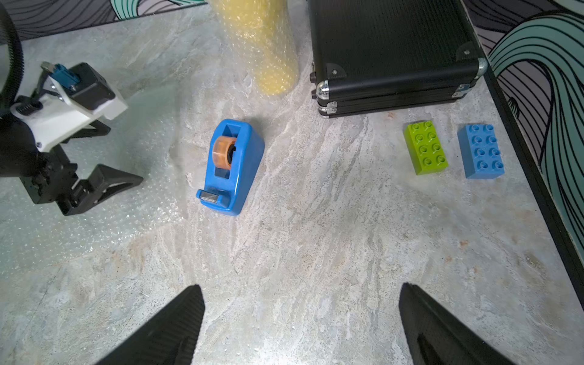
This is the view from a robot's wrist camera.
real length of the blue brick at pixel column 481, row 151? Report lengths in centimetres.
6.8 centimetres
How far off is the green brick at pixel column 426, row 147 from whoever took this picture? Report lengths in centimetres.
26.8 centimetres
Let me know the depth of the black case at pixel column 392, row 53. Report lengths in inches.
10.6 inches
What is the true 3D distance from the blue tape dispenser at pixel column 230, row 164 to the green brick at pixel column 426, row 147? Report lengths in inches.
10.2 inches
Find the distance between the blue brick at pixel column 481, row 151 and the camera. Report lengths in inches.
10.2 inches
